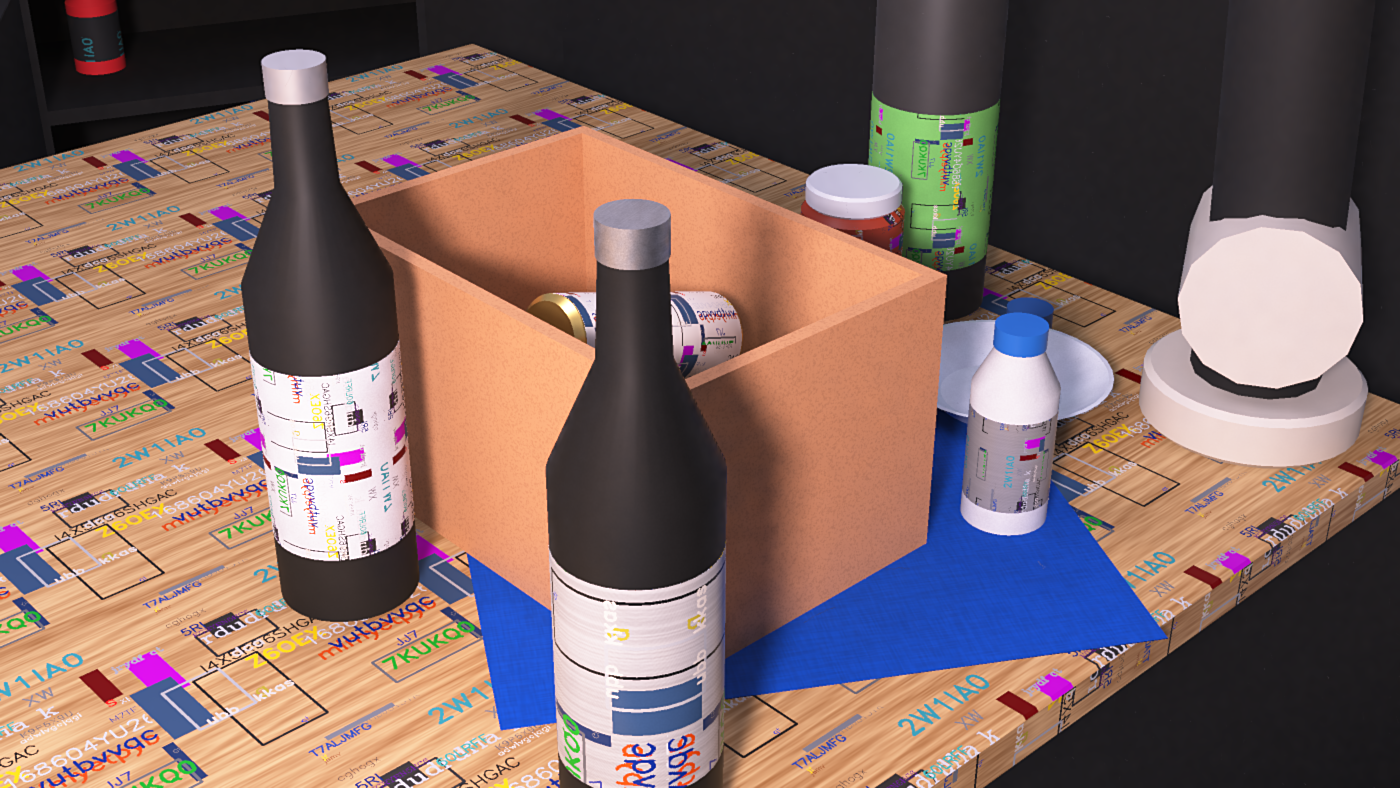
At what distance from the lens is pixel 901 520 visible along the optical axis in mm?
1016

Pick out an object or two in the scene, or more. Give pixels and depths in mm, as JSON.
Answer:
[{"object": "bottle", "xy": [637, 538], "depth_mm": 732}]

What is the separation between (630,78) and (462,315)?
0.958 metres

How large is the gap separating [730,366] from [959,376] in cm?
37.5

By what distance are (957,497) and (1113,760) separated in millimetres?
689

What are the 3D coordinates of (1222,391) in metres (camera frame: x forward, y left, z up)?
(1.131, -0.325, 0.002)

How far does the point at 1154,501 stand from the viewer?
108.4cm

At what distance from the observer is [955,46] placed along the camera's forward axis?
119.2 centimetres

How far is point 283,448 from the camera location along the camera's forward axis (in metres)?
0.929

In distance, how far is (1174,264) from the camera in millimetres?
1439

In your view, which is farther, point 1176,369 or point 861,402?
point 1176,369

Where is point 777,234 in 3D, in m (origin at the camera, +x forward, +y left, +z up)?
(1.036, -0.044, 0.091)

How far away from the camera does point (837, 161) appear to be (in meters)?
1.681

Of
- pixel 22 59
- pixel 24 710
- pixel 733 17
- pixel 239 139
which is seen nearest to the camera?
pixel 24 710

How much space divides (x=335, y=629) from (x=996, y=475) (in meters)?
0.378

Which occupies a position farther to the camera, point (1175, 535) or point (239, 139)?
point (239, 139)

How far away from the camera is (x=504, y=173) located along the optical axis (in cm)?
110.9

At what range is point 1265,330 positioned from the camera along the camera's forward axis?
1083mm
